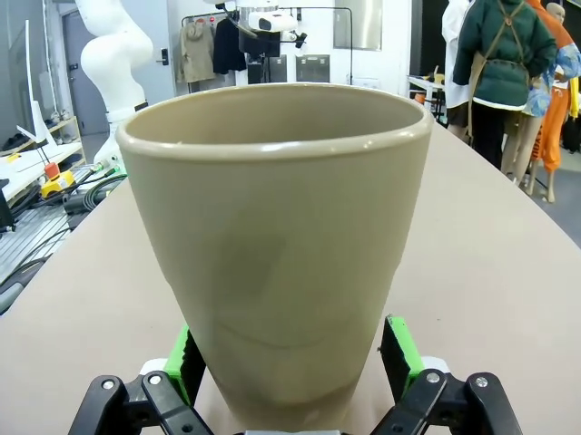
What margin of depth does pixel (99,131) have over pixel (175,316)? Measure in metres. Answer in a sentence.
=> Pixel (99,131) is farther by 4.02 m.
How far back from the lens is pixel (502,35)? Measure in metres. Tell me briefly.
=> About 1.25 m.
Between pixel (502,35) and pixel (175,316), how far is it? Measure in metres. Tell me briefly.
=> Looks like 1.90 m.
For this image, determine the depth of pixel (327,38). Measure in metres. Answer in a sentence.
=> Its depth is about 3.37 m.
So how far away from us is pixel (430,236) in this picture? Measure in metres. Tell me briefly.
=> 0.31 m, roughly.
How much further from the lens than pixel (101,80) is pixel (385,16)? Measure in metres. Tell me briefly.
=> 2.64 m farther.
